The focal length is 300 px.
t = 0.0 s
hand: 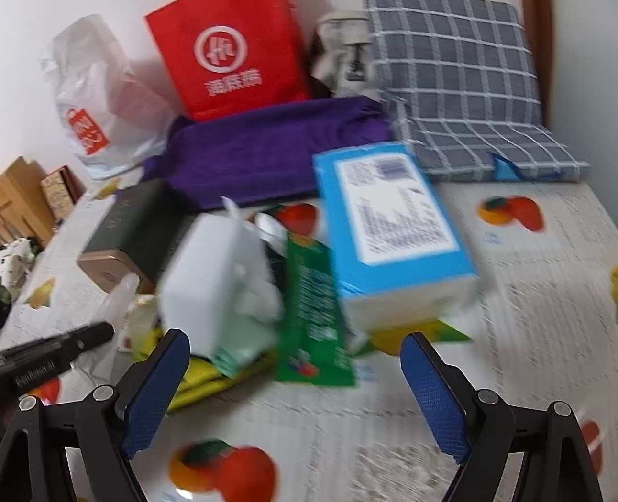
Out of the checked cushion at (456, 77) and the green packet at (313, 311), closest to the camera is the green packet.
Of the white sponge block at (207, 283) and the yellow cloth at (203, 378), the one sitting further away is the yellow cloth.
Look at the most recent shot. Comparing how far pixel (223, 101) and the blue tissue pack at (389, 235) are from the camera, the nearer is the blue tissue pack at (389, 235).
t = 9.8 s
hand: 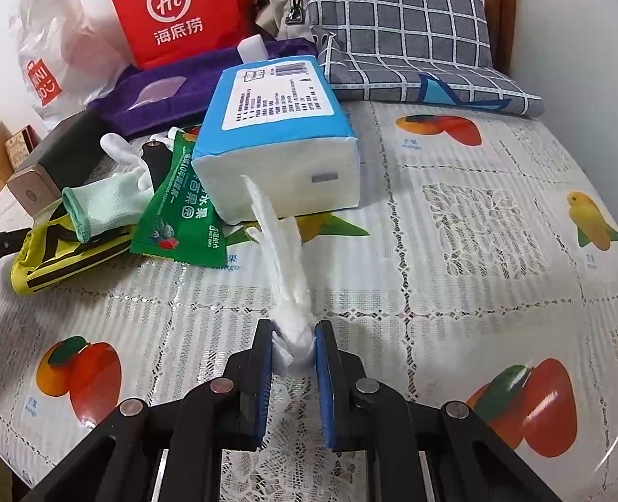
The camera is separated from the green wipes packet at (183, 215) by 16.5 cm.
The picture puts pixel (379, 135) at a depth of 23.2 cm.
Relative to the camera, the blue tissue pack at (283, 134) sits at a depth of 14.3 cm.
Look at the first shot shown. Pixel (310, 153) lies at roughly 36.9 cm from the camera.
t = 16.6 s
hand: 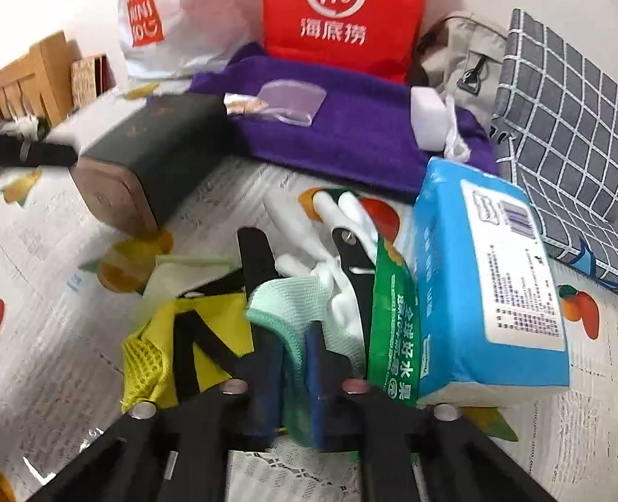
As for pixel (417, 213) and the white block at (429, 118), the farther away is the white block at (429, 118).
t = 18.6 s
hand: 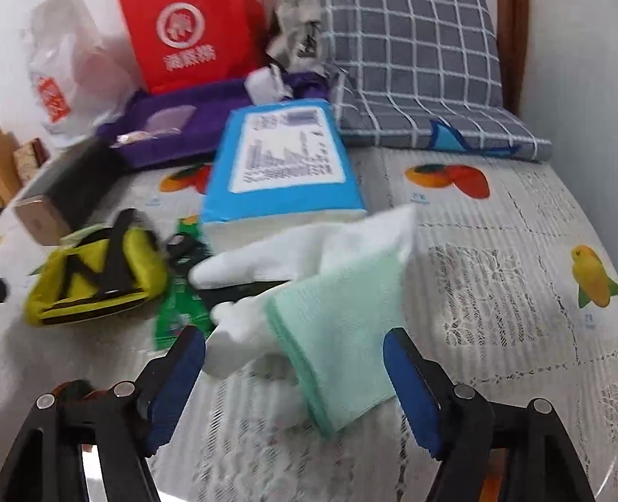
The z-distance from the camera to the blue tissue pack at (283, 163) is 17.1 cm.
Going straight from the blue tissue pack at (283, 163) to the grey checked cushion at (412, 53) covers 31.0 cm.
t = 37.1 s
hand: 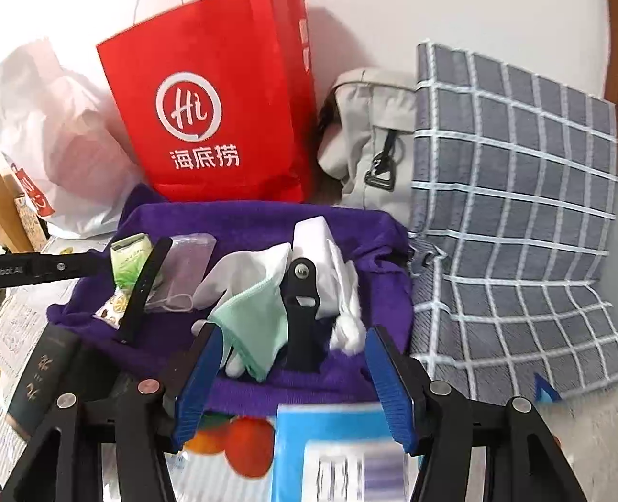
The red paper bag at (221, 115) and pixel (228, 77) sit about 4.4 cm from each other.
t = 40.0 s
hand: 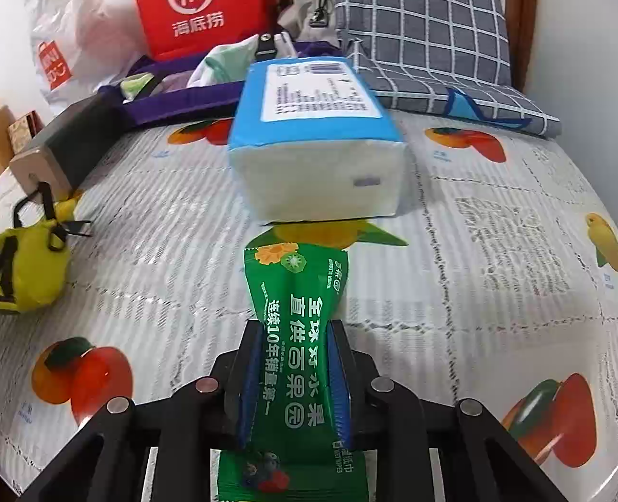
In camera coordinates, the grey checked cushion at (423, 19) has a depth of 29.3 cm.
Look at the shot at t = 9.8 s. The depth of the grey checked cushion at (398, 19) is 30.2 cm.
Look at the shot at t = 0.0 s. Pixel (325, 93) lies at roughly 48.0 cm from the camera.
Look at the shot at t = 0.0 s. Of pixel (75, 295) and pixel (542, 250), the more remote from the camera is pixel (75, 295).
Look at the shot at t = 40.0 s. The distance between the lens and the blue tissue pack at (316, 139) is 13.1 cm.
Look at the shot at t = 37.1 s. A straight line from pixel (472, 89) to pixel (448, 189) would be 9.2 cm long.
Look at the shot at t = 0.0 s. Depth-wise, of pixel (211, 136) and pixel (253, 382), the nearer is pixel (253, 382).
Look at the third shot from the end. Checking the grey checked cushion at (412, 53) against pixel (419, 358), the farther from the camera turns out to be the grey checked cushion at (412, 53).
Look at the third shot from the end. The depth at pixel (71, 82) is 32.4 cm.
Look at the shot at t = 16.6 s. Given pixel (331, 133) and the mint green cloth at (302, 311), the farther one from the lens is pixel (331, 133).
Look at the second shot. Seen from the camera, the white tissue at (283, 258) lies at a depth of 13.6 cm.
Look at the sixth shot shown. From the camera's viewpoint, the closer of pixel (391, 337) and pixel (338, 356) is pixel (338, 356).
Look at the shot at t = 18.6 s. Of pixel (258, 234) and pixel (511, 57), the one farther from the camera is pixel (511, 57).
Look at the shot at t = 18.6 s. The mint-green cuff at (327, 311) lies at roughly 11.8 cm from the camera.
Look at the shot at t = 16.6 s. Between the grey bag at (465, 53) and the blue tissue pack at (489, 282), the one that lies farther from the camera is the grey bag.
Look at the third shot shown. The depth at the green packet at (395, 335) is 13.9 cm.
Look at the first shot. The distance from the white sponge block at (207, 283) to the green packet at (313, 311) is 8.8 cm.
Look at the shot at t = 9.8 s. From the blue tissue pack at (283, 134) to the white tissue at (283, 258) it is 6.4 cm.
